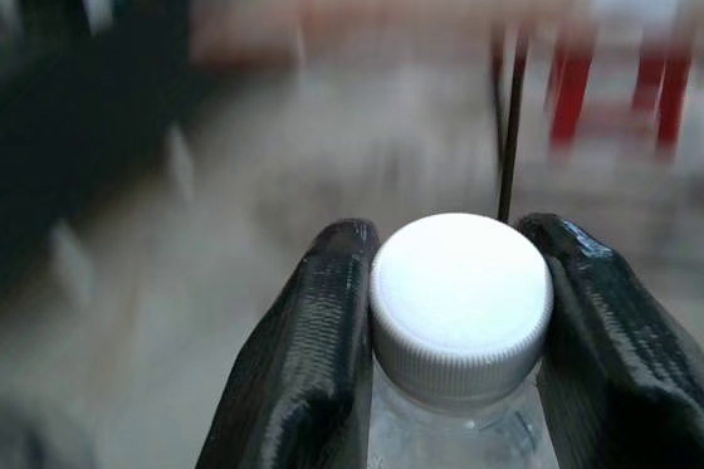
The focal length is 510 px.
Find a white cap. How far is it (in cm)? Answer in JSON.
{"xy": [462, 288], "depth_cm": 7.8}
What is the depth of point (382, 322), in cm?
7.5
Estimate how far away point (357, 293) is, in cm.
7.1
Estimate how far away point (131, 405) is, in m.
0.935
